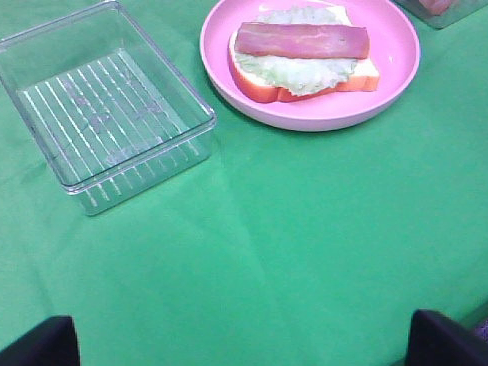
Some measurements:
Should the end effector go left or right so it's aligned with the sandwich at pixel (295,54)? right
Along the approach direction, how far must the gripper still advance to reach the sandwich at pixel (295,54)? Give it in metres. 0.391 m
